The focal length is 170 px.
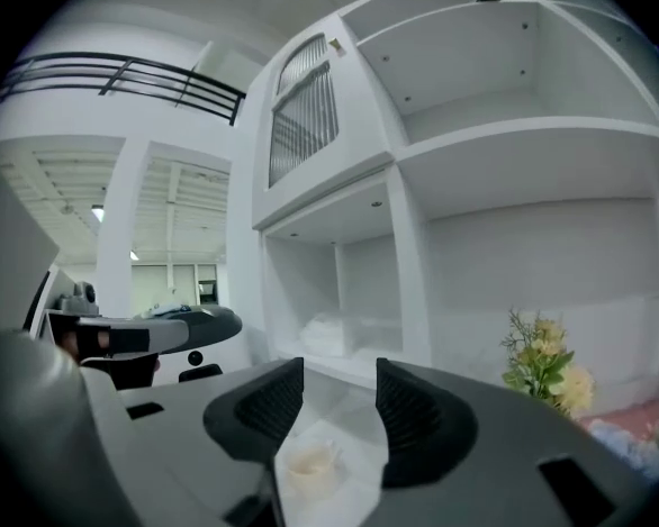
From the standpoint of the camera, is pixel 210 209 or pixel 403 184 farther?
pixel 210 209

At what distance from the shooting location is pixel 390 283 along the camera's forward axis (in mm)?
394

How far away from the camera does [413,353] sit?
14.8cm

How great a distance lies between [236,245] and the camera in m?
1.084

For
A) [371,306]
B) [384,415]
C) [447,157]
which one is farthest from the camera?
[371,306]

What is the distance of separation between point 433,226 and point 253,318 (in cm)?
96.0

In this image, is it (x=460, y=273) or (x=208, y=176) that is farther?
(x=208, y=176)

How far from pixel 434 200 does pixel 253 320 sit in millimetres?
1001

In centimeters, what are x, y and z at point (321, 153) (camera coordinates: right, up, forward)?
(-1.3, 15.2, 21.4)

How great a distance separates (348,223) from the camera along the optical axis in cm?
30.6

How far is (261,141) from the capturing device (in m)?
0.350

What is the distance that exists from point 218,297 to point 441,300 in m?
5.806

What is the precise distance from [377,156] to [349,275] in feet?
1.138

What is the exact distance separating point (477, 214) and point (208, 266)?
19.970ft

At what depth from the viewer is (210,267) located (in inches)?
190.07

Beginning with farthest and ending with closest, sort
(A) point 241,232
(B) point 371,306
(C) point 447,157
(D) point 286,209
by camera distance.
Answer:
1. (A) point 241,232
2. (B) point 371,306
3. (D) point 286,209
4. (C) point 447,157

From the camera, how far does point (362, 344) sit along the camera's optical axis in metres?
0.287

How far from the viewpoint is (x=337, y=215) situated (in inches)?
10.47

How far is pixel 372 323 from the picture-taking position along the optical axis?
422 millimetres

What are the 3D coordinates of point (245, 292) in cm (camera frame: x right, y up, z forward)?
(-50.9, -17.2, 97.3)

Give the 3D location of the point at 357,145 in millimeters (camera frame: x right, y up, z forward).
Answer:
(30, 138, 176)

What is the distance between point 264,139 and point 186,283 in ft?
18.675

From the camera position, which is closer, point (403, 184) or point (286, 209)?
point (403, 184)
